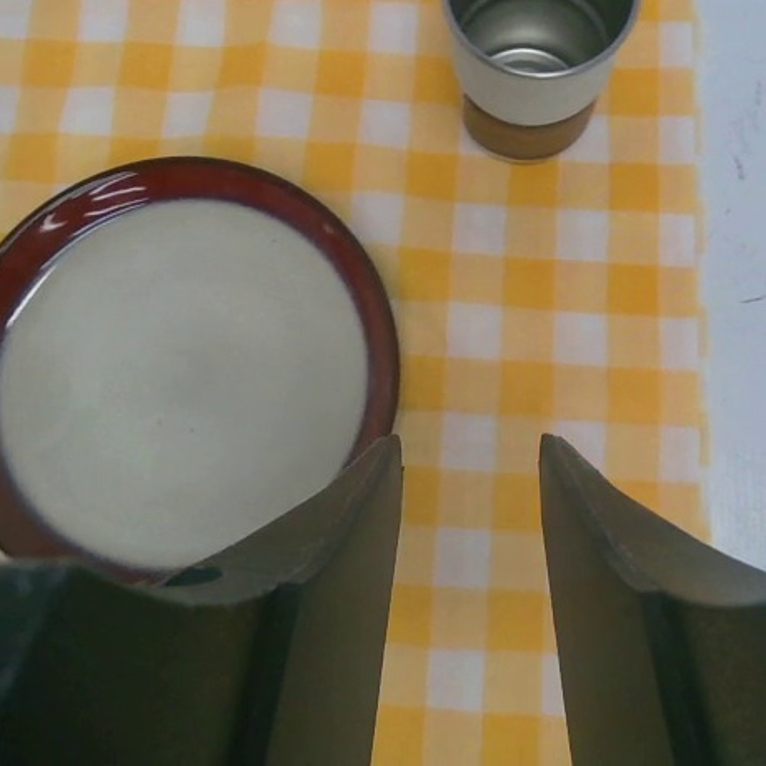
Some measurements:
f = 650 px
[request] Quick one: lateral offset from the jaws to the red-rimmed plate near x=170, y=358, in centimeters? No need to be exact.
[reply] 14 cm to the left
[request] Quick one: lateral offset from the jaws to the cloth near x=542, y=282, in centimeters? No need to be exact.
[reply] 3 cm to the right
[request] Quick one: lateral offset from the jaws to the metal cup, in centimeters? No need to be exact.
[reply] 3 cm to the right
[request] Is the red-rimmed plate still farther away than 20 cm along the line the tool tip is pointing? Write 1 for yes and 0 for no.
[reply] 0
